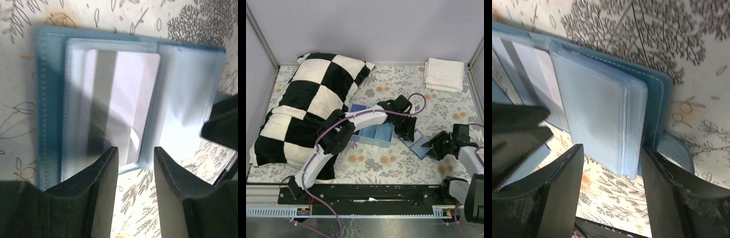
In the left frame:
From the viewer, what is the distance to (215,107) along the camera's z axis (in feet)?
0.63

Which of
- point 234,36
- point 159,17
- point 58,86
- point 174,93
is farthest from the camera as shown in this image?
point 234,36

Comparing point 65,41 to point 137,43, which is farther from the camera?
point 137,43

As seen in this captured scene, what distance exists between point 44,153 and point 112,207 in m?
0.05

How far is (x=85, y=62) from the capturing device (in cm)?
11.3

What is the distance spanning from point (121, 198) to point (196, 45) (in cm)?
14.1

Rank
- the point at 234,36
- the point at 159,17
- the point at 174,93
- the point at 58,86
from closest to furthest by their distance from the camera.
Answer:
the point at 58,86, the point at 159,17, the point at 174,93, the point at 234,36

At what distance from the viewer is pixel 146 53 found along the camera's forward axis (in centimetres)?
13.3

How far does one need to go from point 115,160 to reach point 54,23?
84mm

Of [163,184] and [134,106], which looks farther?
[134,106]

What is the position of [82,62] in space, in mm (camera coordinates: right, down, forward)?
(-19, -29, 113)

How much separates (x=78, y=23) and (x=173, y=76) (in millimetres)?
73

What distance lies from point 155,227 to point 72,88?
202 mm

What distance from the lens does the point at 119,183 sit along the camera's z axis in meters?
0.18

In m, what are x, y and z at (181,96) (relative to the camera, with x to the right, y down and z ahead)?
(0.048, -0.017, 0.162)

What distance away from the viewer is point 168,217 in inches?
3.16

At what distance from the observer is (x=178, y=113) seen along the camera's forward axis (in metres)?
0.17

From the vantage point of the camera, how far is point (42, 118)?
0.12 metres

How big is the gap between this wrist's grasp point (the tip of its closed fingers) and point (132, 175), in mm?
44

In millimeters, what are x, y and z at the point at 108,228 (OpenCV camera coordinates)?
(-5, 55, 108)

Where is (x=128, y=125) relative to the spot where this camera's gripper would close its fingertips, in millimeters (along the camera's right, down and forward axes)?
(-6, -16, 1)

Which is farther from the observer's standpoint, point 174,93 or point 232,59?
point 232,59

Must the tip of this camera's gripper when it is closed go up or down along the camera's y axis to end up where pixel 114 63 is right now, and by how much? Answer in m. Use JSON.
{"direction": "up", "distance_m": 0.052}

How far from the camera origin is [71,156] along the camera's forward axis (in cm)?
13.4

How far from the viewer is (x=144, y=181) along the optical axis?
19.6 centimetres

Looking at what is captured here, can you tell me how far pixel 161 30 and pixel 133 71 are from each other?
1.40 inches

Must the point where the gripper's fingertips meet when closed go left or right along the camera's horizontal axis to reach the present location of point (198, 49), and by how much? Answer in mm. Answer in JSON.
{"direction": "right", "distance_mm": 48}
